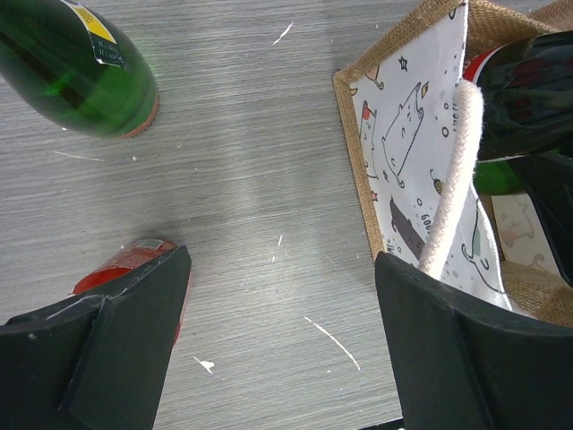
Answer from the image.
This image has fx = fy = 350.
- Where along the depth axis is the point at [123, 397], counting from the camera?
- About 3.6 inches
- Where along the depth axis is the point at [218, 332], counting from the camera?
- About 12.2 inches
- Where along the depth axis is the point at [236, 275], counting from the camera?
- About 12.0 inches
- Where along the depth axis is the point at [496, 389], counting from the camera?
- About 2.6 inches
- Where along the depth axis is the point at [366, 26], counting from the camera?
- About 11.8 inches
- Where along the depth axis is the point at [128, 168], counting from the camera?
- About 11.1 inches
